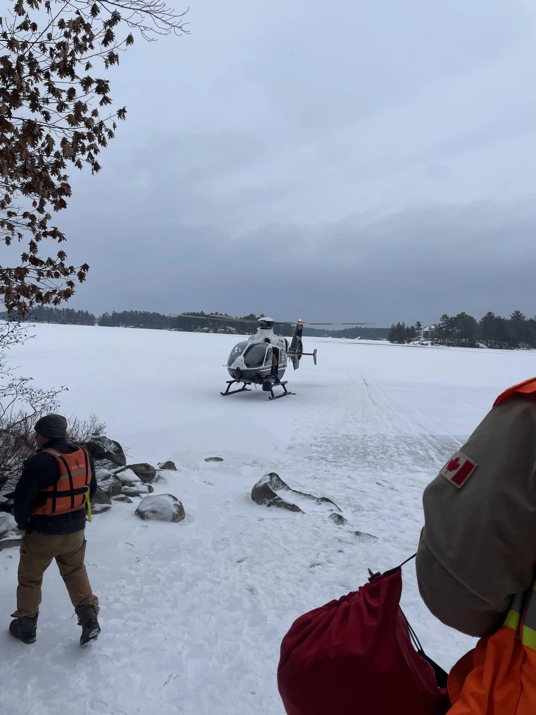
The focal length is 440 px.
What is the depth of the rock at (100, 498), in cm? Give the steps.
Endpoints: (99, 487), (99, 513)
True size ≈ 32.5 cm
Size in the image = 513 − 487 = 26 px
Depth = focal length × true size / size in the image = 440 × 32.5 / 26 = 550.0 cm
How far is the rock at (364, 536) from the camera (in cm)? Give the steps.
Endpoints: (352, 532), (377, 538)
True size ≈ 29.4 cm
Size in the image = √((377 − 352)² + (538 − 532)²) = 26 px
Depth = focal length × true size / size in the image = 440 × 29.4 / 26 = 497.5 cm
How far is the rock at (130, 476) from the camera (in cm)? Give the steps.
Endpoints: (122, 470), (134, 486)
True size ≈ 29.1 cm
Size in the image = √((134 − 122)² + (486 − 470)²) = 20 px
Depth = focal length × true size / size in the image = 440 × 29.1 / 20 = 640.2 cm
